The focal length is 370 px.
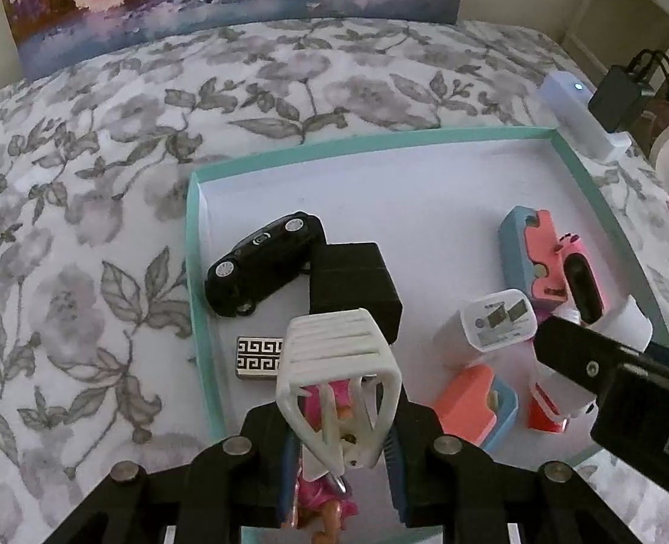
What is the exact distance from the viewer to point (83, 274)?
213 millimetres

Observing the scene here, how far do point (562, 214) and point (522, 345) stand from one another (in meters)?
0.12

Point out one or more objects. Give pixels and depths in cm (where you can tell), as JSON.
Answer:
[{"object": "black toy car", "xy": [266, 259], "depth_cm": 18.9}, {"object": "teal-rimmed white tray", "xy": [203, 290], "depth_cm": 19.5}, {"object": "grey floral bedspread", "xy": [36, 259], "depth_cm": 21.6}, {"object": "black charger block", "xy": [356, 285], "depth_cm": 17.3}, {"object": "white slatted toy chair", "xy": [338, 372]}]

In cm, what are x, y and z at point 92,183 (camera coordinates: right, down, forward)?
(-19.7, -7.4, 24.8)

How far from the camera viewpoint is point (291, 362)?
9.6cm

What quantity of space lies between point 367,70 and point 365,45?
57 millimetres

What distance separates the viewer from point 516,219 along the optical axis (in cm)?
22.1

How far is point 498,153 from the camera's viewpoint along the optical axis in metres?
0.27

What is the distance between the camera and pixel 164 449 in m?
0.17

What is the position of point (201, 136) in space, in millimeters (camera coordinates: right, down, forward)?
(-106, -108, 267)

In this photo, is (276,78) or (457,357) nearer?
(457,357)

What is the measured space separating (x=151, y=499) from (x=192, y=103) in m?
0.31

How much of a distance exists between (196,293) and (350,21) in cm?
37.5

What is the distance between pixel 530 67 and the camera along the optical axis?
35.8cm

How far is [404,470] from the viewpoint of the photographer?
0.234ft

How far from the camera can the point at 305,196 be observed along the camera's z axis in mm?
242

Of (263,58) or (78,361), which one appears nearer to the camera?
(78,361)
